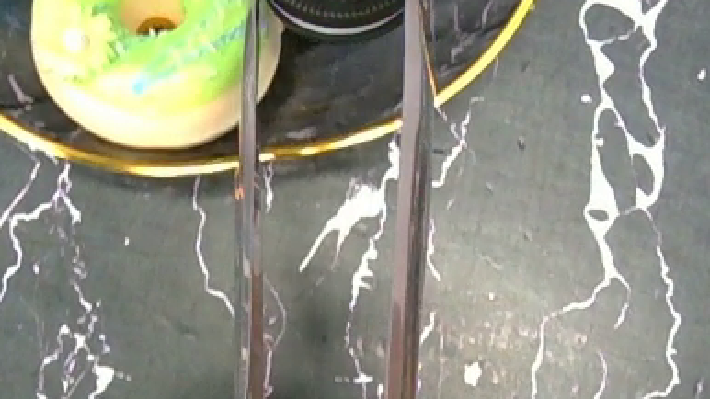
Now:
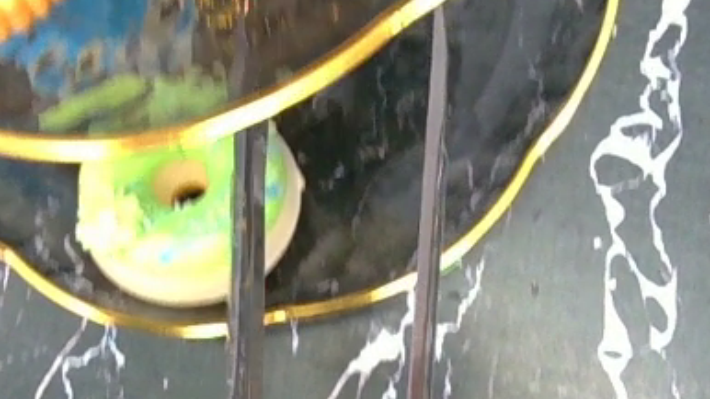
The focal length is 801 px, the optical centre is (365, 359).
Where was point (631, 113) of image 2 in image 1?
out of view
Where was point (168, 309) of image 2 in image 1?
[133, 150]
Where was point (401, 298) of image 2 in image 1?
[382, 147]
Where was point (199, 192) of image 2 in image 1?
[173, 24]
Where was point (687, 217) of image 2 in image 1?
[676, 75]
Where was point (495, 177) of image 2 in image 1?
[487, 20]
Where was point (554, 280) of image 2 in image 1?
[541, 135]
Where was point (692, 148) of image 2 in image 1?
[683, 1]
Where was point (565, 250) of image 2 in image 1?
[553, 104]
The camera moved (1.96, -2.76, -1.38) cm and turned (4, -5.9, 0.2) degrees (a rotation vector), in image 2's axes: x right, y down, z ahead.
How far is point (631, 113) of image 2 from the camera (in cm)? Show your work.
In image 1: out of view, so can't triangulate
Depth ≈ 26.7 cm
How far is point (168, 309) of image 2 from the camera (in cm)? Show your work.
In image 1: (133, 150)
Lens distortion: small
Without the rotation = (133, 150) rotated by (-4, 5.9, -0.2) degrees = (222, 214)
Disparity in y = 214 - 309 = -95 px
Pixels from centre = 214 - 359 = -145 px
Depth = (focal length · move down - pixels from centre · move ahead) / disparity = (801 · (-2.76) - (-145) · (-1.38)) / (-95) = (-2210.76 - 200.1) / (-95) = -2410.86 / (-95) = 25.4 cm
